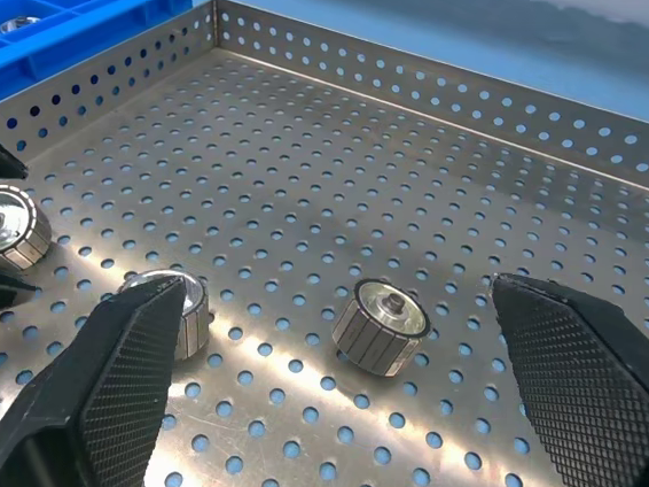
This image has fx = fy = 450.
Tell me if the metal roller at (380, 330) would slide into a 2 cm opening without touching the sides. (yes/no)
no
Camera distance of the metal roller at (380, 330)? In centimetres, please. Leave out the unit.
18.3
